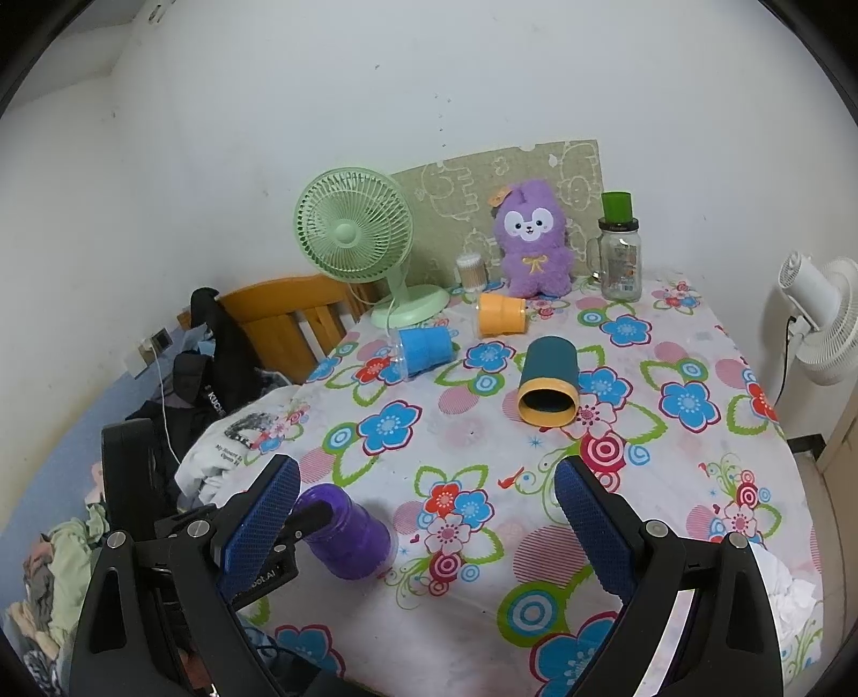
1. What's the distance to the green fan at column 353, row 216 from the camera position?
49.5 cm.
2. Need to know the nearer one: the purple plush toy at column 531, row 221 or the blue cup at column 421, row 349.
The blue cup.
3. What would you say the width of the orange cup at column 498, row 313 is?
7.3 cm.
